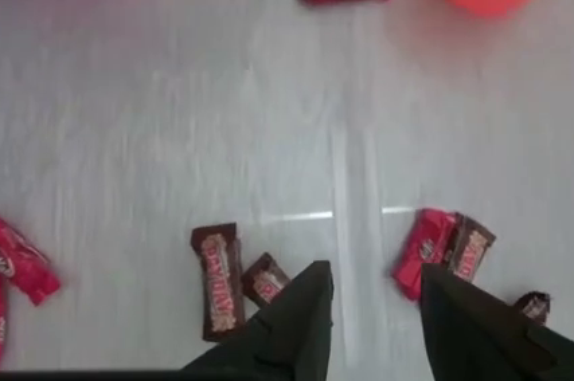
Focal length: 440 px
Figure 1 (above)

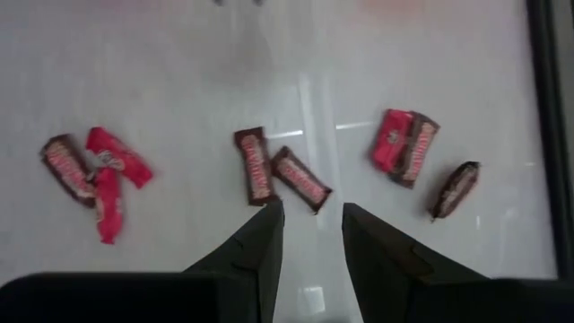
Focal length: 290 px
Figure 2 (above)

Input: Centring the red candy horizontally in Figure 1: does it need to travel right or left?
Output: Right
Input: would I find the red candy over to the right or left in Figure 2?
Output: Left
